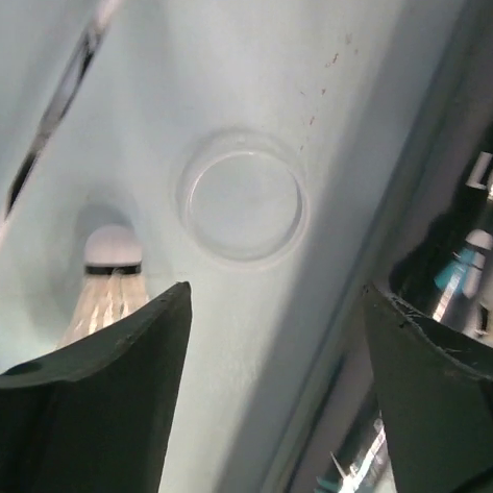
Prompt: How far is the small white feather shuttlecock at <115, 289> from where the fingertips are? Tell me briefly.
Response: Approximately 8.8 cm.

